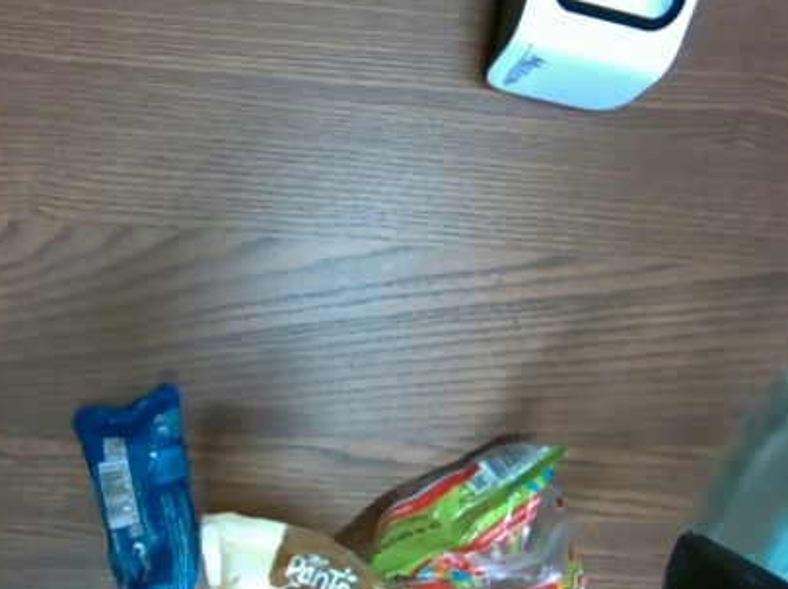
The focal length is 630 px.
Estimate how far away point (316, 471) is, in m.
0.386
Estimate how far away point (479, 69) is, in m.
0.382
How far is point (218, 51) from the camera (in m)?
0.362
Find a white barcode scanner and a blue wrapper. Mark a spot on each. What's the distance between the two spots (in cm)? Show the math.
White barcode scanner: pixel (584, 45), depth ≈ 32.8 cm
Blue wrapper: pixel (131, 434), depth ≈ 34.8 cm
Offset in the image plane ≈ 31.8 cm
Depth offset = 34.8 − 32.8 = 2.0 cm
Straight-line distance = √(offset in the image plane² + depth offset²) = √(31.8² + 2.0²) = 31.9 cm
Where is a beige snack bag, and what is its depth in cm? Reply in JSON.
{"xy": [294, 588], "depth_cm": 34.4}
